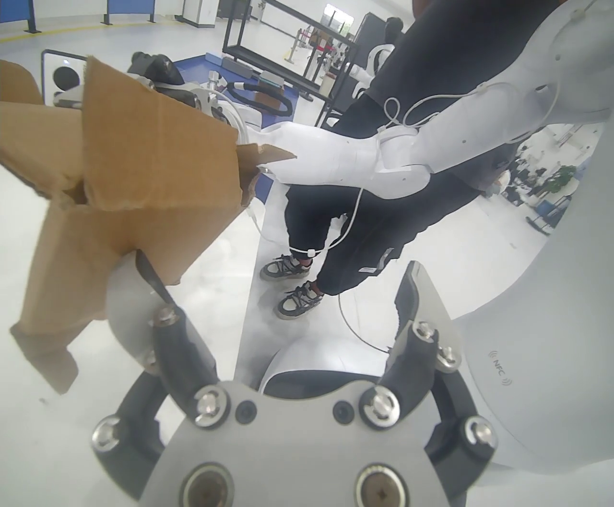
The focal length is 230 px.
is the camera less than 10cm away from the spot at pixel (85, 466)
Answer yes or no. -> no
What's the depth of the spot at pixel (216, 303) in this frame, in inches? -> 15.5
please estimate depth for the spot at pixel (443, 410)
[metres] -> 0.074
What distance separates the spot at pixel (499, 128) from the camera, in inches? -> 11.6
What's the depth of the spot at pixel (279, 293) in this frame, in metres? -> 1.290
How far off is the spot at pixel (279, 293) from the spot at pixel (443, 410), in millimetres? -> 1238
